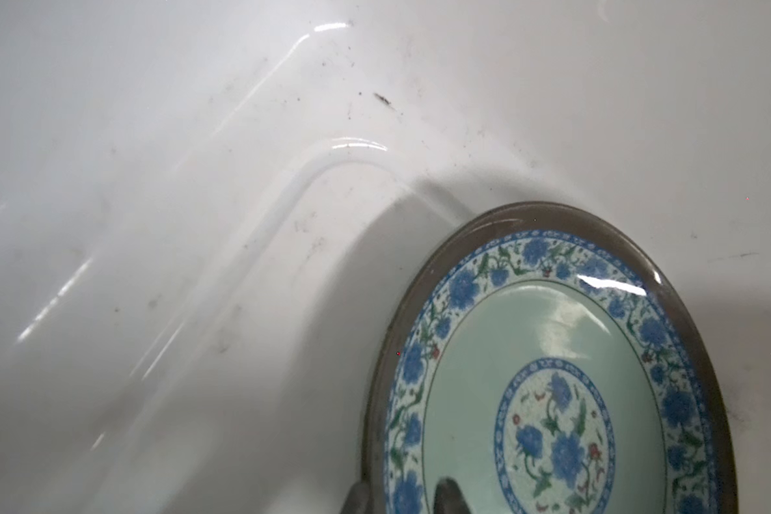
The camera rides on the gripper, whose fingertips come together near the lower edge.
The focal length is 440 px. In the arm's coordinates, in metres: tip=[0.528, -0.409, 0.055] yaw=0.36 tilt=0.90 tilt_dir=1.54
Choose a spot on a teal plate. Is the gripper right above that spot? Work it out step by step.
Teal plate: pixel (546, 393)
Spot straight below the gripper: (351, 486)
Gap right in the picture ≈ 0.073 m
Gap up in the picture ≈ 0.023 m
Picture right, in the arm's axes = (cos(yaw), sin(yaw)) = (cos(0.36), sin(0.36)) = (0.936, 0.352)
Picture up, in the arm's axes = (-sin(yaw), cos(yaw)) = (-0.352, 0.936)
Move = gap right × picture right + gap up × picture up = 0.073 × (0.936, 0.352) + 0.023 × (-0.352, 0.936) = (0.060, 0.047) m
Goal = tip + move = (0.528, -0.409) + (0.060, 0.047) = (0.588, -0.362) m
Length of the move = √(0.060² + 0.047²) = 0.076 m
Lined up (within 0.02 m)? 0.076 ≥ 0.02, so no
